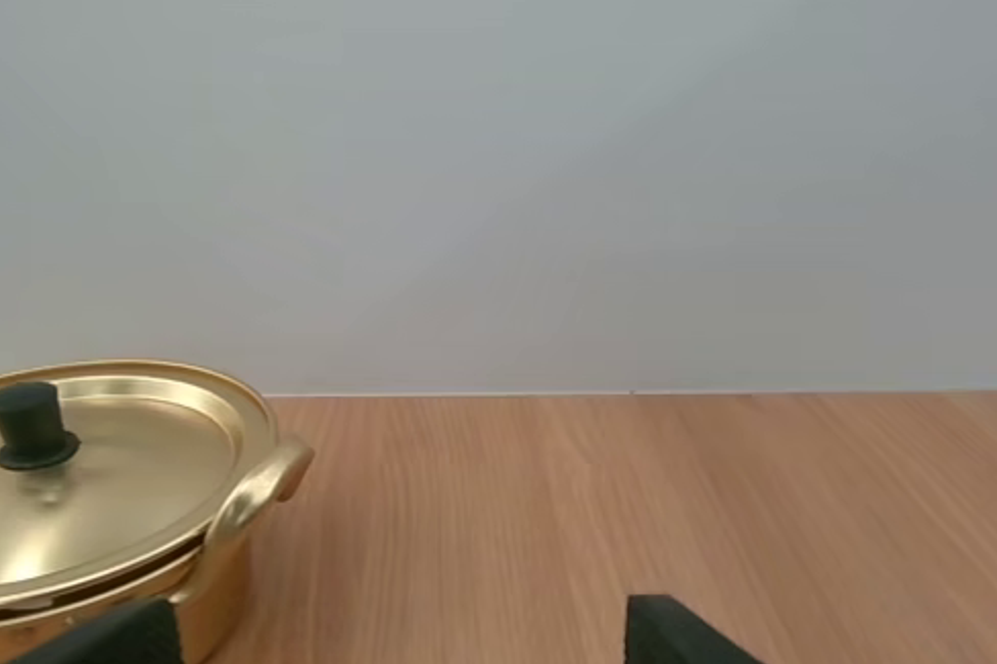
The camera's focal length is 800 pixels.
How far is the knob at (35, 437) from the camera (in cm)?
30.3
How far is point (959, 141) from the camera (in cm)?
43.8
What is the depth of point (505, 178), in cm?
44.6
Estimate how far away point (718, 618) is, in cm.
33.4
